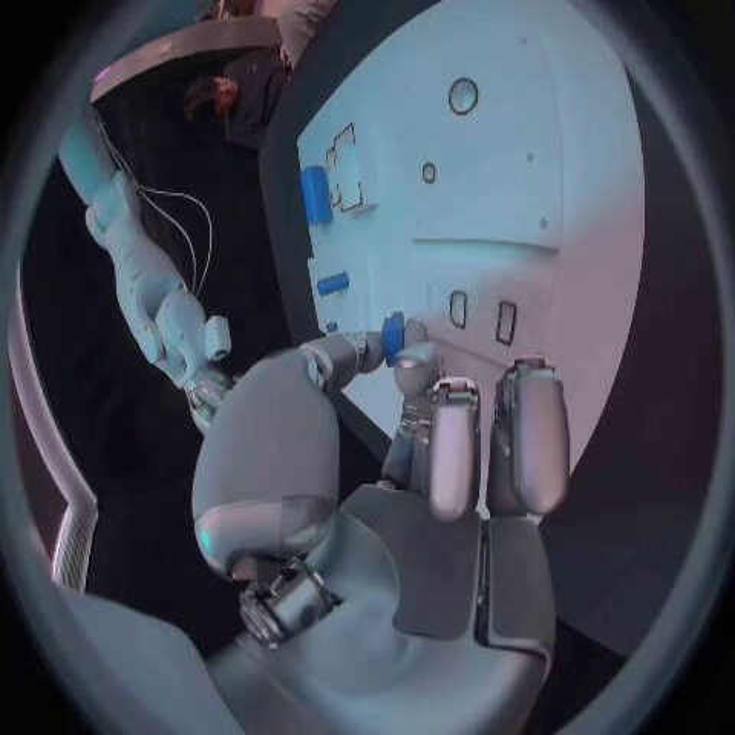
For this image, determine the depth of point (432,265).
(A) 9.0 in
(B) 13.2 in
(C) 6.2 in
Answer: (C)
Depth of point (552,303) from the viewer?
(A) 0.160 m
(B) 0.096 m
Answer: (B)
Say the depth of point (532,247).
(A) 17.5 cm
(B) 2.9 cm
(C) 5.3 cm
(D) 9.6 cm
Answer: (D)
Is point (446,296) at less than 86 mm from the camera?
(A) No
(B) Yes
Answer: (A)
